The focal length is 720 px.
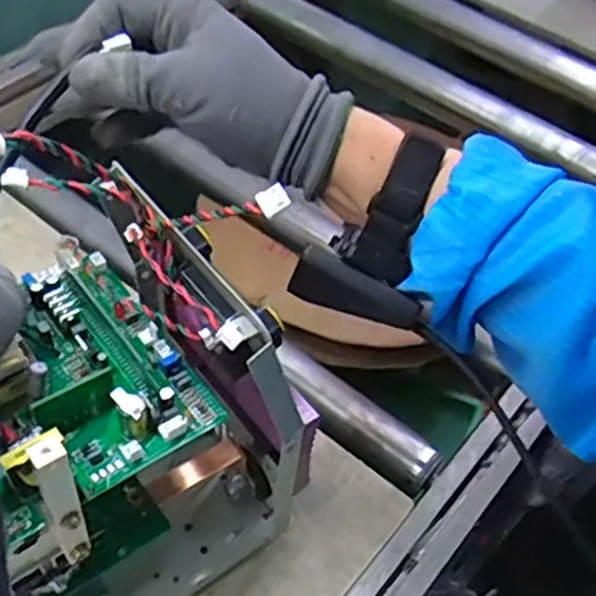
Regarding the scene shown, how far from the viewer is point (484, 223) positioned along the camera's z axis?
35.6 centimetres

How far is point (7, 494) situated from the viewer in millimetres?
296

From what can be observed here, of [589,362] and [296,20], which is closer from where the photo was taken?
[589,362]

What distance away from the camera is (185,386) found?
13.44 inches

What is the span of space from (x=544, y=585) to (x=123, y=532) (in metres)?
0.711

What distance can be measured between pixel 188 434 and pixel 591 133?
0.827 m

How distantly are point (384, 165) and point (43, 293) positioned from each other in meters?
0.183

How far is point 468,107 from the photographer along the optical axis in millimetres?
884

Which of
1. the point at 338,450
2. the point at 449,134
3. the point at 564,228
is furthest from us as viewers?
the point at 449,134

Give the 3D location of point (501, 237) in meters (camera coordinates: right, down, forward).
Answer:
(0.098, -0.028, 0.356)

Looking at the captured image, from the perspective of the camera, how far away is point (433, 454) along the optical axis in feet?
1.853

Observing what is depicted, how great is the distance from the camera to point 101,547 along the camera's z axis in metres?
0.376

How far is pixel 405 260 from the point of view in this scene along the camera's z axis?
0.381m

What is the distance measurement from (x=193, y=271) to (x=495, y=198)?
15.0 cm

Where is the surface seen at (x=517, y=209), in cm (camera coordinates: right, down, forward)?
(10.5, -4.1, 35.7)

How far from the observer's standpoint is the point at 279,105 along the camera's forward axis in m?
0.383

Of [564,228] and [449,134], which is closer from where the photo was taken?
[564,228]

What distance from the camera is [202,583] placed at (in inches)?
17.95

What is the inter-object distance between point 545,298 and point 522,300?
0.012 m

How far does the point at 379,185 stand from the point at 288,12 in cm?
68.5

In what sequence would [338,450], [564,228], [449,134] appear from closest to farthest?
[564,228]
[338,450]
[449,134]

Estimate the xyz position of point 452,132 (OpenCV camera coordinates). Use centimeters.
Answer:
(18.8, -19.9, 91.4)
